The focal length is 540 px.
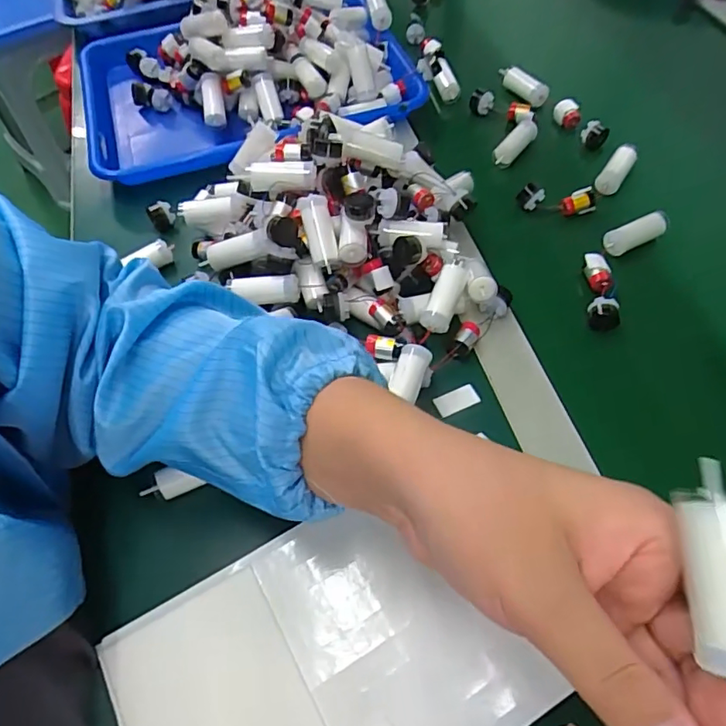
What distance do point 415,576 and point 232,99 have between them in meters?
0.49

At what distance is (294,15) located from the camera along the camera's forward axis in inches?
22.25

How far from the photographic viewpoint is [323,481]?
9.77 inches

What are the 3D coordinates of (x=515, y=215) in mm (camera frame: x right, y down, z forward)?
(142, -137, 502)

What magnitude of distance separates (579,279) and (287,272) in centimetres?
24.9

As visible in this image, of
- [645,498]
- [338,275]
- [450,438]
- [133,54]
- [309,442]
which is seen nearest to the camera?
[645,498]

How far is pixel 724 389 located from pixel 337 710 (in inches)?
14.20

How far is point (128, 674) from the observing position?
0.29 m

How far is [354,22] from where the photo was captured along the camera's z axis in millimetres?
602

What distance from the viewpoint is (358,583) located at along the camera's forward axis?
1.032 feet

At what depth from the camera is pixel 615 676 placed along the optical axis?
6.34 inches

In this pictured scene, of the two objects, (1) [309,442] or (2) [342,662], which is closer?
(1) [309,442]

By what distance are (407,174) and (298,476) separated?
0.30 meters

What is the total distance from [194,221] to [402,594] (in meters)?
0.33

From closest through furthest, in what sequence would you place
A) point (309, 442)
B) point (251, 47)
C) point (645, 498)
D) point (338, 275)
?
point (645, 498)
point (309, 442)
point (338, 275)
point (251, 47)

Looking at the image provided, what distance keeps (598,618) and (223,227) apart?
0.39 m

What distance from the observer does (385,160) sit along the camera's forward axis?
0.42 metres

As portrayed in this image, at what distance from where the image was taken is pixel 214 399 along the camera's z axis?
10.43 inches

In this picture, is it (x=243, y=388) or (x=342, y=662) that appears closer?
(x=243, y=388)

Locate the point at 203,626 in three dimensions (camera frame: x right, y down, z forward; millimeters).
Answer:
(-91, 149, 305)

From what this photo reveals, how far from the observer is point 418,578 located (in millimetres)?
314

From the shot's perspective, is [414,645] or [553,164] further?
[553,164]

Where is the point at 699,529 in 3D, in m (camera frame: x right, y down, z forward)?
(0.103, 0.051, 0.164)
